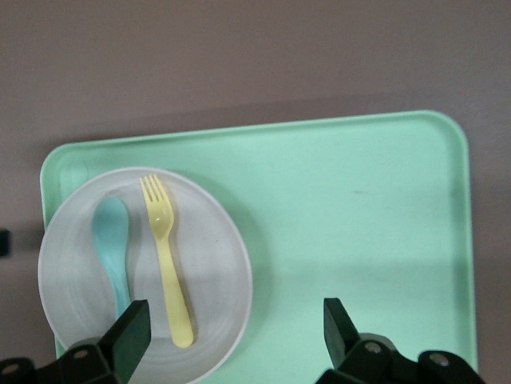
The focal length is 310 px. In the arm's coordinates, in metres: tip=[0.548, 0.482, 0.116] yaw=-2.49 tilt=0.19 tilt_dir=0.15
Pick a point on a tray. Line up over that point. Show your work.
Tray: pixel (348, 208)
Spot straight below the gripper: (265, 257)
Offset right in the picture ≈ 0.072 m
Offset up in the picture ≈ 0.043 m
Picture right, in the arm's axes = (cos(yaw), sin(yaw)) = (cos(-2.49), sin(-2.49)) = (-0.795, -0.606)
Picture up, in the arm's axes = (-sin(yaw), cos(yaw)) = (0.606, -0.795)
Move = offset right × picture right + offset up × picture up = 0.072 × (-0.795, -0.606) + 0.043 × (0.606, -0.795) = (-0.031, -0.078) m
New position = tip + move = (0.548, 0.482) + (-0.031, -0.078) = (0.517, 0.404) m
Length of the move = √((-0.031)² + (-0.078)²) = 0.084 m
Lined up before the move (within 0.02 m)? 0.084 ≥ 0.02, so no
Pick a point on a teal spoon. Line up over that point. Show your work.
Teal spoon: pixel (110, 214)
Spot straight below the gripper: (265, 257)
Offset right in the picture ≈ -0.135 m
Offset up in the picture ≈ 0.040 m
Picture right, in the arm's axes = (cos(yaw), sin(yaw)) = (cos(-2.49), sin(-2.49)) = (-0.795, -0.606)
Picture up, in the arm's axes = (-sin(yaw), cos(yaw)) = (0.606, -0.795)
Move = offset right × picture right + offset up × picture up = -0.135 × (-0.795, -0.606) + 0.040 × (0.606, -0.795) = (0.132, 0.050) m
New position = tip + move = (0.548, 0.482) + (0.132, 0.050) = (0.680, 0.532) m
Length of the move = √(0.132² + 0.050²) = 0.141 m
Lined up before the move (within 0.02 m)? 0.141 ≥ 0.02, so no
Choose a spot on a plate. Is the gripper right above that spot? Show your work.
Plate: pixel (206, 242)
Spot straight below the gripper: (265, 257)
Offset right in the picture ≈ -0.052 m
Offset up in the picture ≈ 0.014 m
Picture right, in the arm's axes = (cos(yaw), sin(yaw)) = (cos(-2.49), sin(-2.49)) = (-0.795, -0.606)
Picture up, in the arm's axes = (-sin(yaw), cos(yaw)) = (0.606, -0.795)
Move = offset right × picture right + offset up × picture up = -0.052 × (-0.795, -0.606) + 0.014 × (0.606, -0.795) = (0.050, 0.020) m
New position = tip + move = (0.548, 0.482) + (0.050, 0.020) = (0.598, 0.502) m
Length of the move = √(0.050² + 0.020²) = 0.054 m
Lined up (within 0.02 m)? 0.054 ≥ 0.02, so no
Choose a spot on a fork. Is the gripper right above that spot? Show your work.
Fork: pixel (160, 212)
Spot straight below the gripper: (265, 257)
Offset right in the picture ≈ -0.090 m
Offset up in the picture ≈ 0.041 m
Picture right, in the arm's axes = (cos(yaw), sin(yaw)) = (cos(-2.49), sin(-2.49)) = (-0.795, -0.606)
Picture up, in the arm's axes = (-sin(yaw), cos(yaw)) = (0.606, -0.795)
Move = offset right × picture right + offset up × picture up = -0.090 × (-0.795, -0.606) + 0.041 × (0.606, -0.795) = (0.096, 0.022) m
New position = tip + move = (0.548, 0.482) + (0.096, 0.022) = (0.644, 0.504) m
Length of the move = √(0.096² + 0.022²) = 0.098 m
Lined up (within 0.02 m)? 0.098 ≥ 0.02, so no
